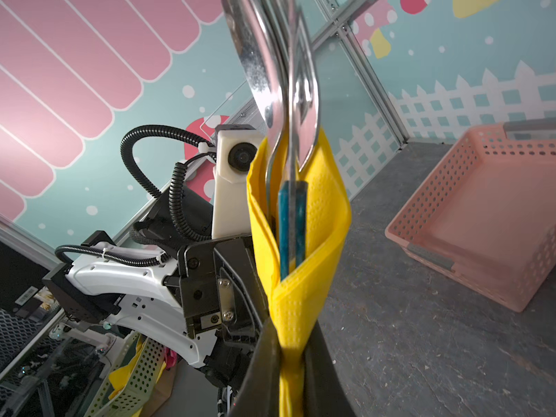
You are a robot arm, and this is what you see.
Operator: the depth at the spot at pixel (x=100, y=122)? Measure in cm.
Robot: roughly 63.9cm
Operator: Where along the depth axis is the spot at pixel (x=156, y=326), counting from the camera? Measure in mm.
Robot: roughly 450mm
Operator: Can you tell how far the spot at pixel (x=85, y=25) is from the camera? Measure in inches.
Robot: roughly 22.8in
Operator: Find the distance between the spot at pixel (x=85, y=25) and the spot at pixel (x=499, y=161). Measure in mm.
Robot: roughly 989mm
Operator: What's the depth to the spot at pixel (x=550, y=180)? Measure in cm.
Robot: roughly 36.6cm
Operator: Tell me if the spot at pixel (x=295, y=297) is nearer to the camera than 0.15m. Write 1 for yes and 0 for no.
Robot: 1
